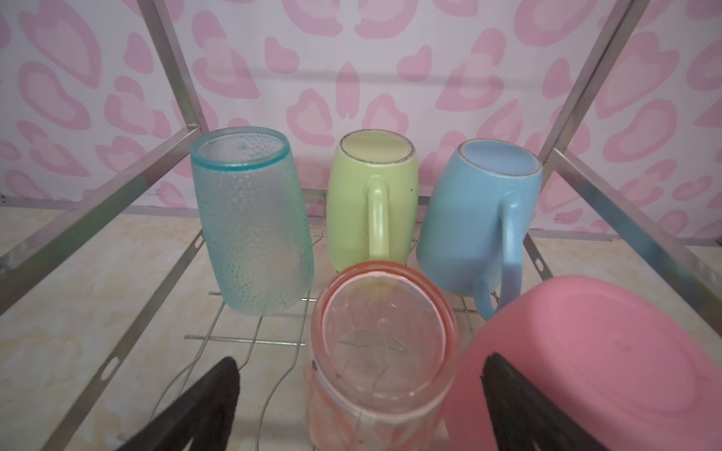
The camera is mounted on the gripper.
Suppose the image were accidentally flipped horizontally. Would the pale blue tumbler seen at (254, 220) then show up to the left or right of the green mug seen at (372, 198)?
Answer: right
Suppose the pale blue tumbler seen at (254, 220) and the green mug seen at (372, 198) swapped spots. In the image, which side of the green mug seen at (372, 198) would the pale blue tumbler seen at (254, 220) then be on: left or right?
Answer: right
